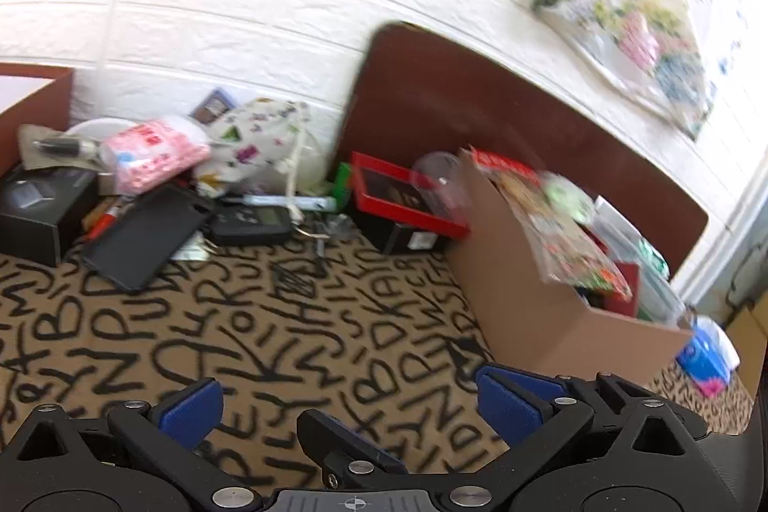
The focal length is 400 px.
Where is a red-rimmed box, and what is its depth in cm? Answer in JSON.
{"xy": [394, 227], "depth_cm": 43.0}
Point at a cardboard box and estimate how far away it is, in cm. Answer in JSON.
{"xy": [538, 327], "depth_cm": 33.0}
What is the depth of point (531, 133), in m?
0.505
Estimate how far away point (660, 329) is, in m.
0.325
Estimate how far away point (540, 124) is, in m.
0.496
